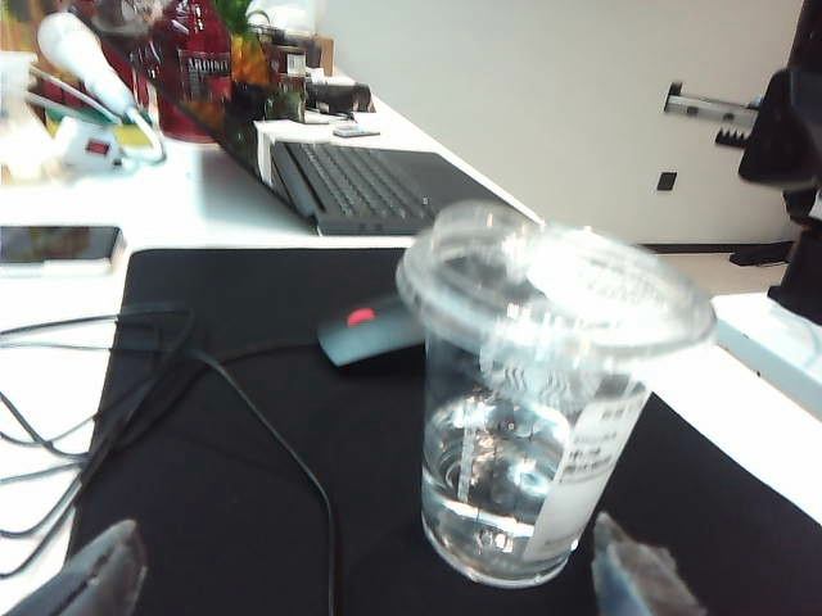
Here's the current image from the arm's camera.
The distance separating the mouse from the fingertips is 219 millimetres.
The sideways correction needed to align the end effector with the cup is 42 millimetres right.
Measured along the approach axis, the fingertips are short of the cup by 60 millimetres.
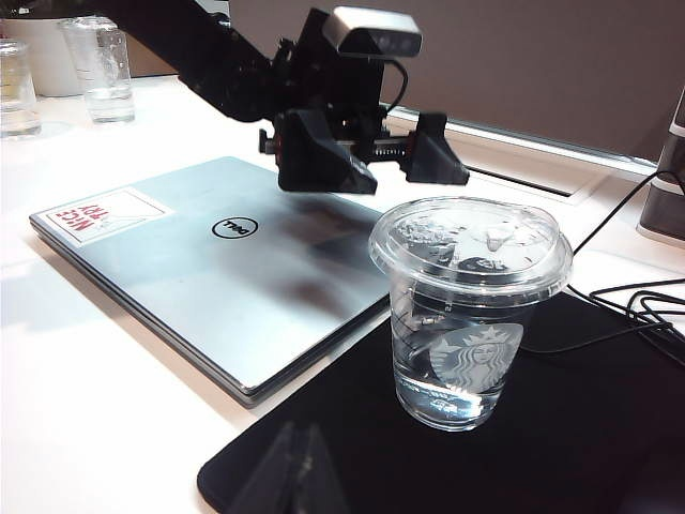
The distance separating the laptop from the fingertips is 285 millimetres.
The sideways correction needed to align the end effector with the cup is 59 millimetres right.
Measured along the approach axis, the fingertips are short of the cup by 110 millimetres.
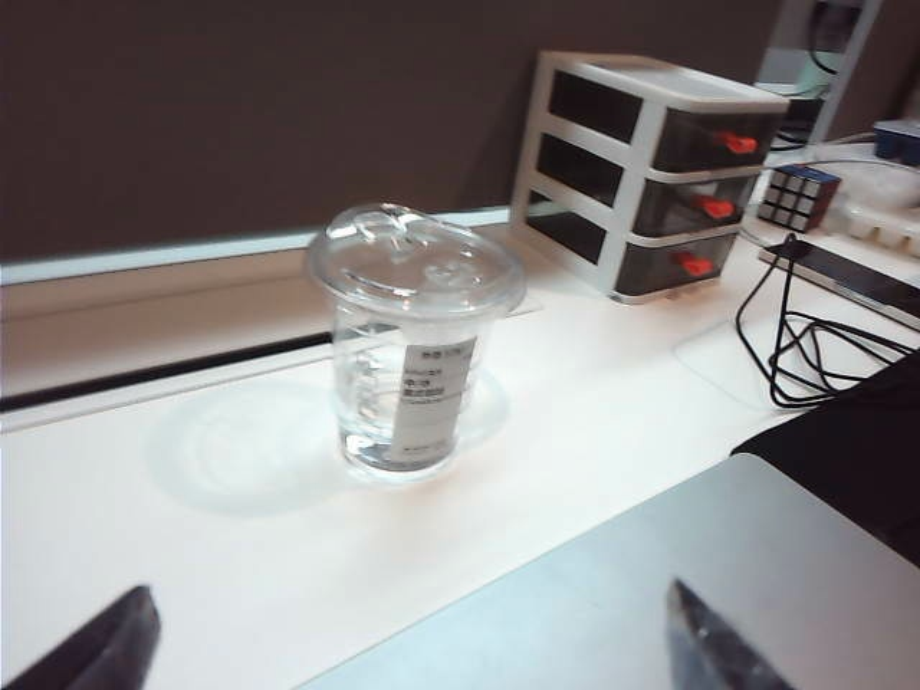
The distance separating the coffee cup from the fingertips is 174 millimetres.
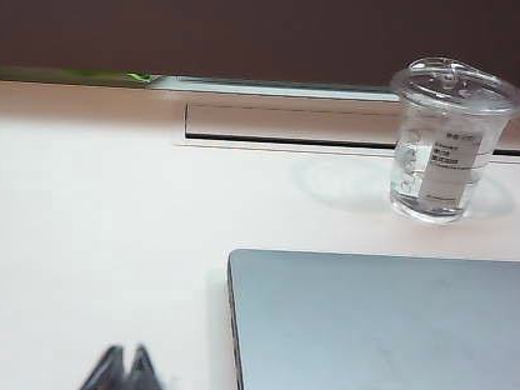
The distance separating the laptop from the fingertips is 258 millimetres.
